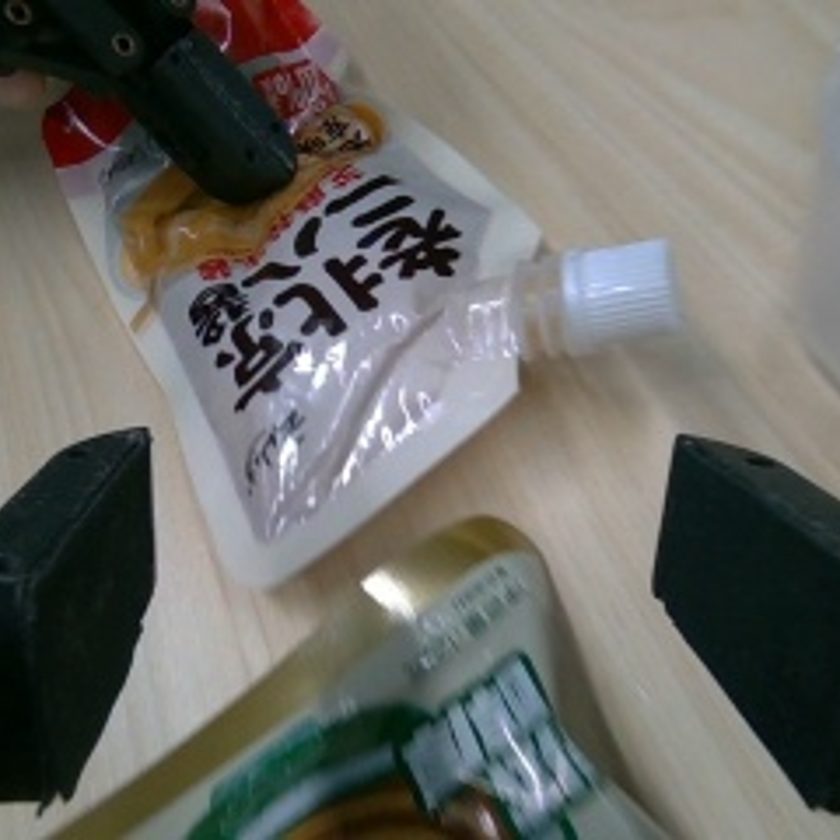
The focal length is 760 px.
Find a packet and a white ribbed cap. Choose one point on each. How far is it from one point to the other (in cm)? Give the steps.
Packet: pixel (292, 302), depth ~ 15.8 cm
White ribbed cap: pixel (617, 278), depth ~ 13.5 cm
Difference across the image ~ 5.9 cm
Depth difference = 15.8 - 13.5 = 2.3 cm
Total distance = sqrt(difference across the image**2 + depth difference**2) = sqrt(5.9**2 + 2.3**2) = 6.3 cm
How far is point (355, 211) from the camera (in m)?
0.168
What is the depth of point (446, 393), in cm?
14.6
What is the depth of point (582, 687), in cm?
12.7
